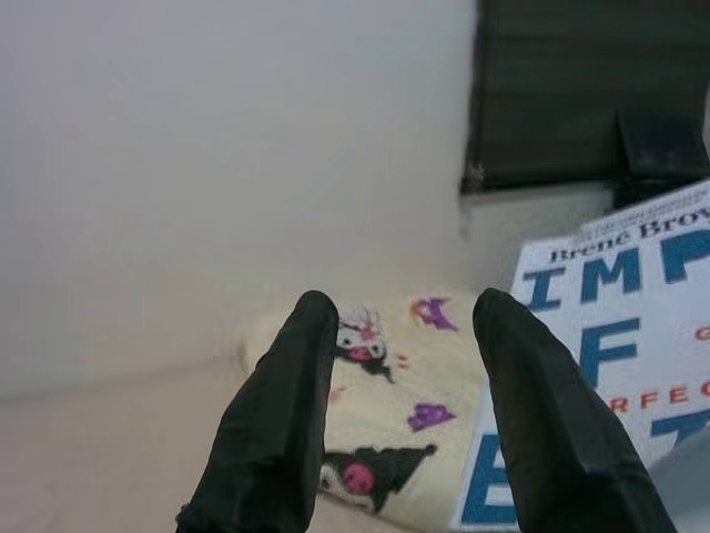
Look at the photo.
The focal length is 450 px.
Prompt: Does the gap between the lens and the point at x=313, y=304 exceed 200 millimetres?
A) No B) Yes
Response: A) No

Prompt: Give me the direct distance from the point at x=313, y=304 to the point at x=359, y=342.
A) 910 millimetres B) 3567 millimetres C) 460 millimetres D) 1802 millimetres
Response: A) 910 millimetres

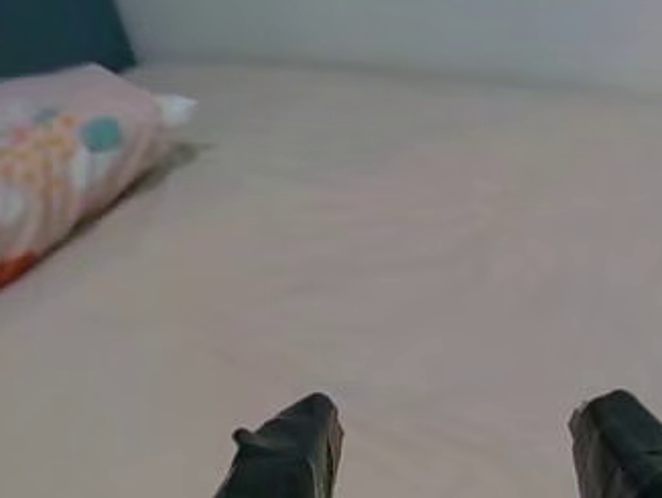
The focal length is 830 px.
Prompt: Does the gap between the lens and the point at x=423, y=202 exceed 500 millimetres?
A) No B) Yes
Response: B) Yes

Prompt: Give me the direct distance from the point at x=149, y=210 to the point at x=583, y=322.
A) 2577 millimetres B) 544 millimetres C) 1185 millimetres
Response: B) 544 millimetres

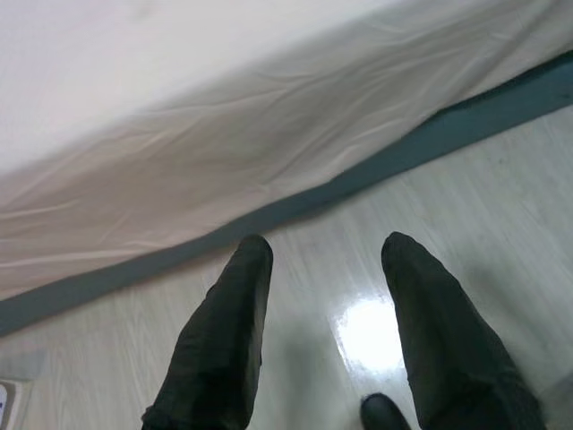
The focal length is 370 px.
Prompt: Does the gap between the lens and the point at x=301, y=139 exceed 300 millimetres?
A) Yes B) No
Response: A) Yes

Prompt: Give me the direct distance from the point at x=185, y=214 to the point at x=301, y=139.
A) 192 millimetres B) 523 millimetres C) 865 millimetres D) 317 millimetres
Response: A) 192 millimetres

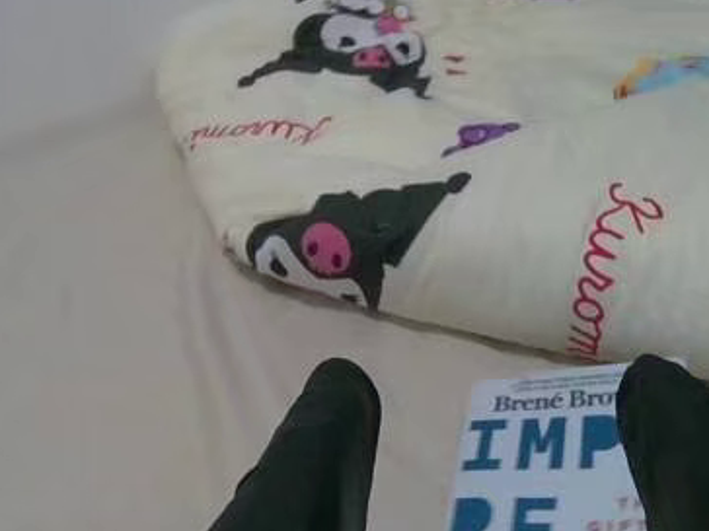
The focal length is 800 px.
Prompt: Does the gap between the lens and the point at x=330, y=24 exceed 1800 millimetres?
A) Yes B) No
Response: B) No

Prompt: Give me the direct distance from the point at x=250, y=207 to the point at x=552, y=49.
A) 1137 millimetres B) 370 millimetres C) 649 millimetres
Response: B) 370 millimetres

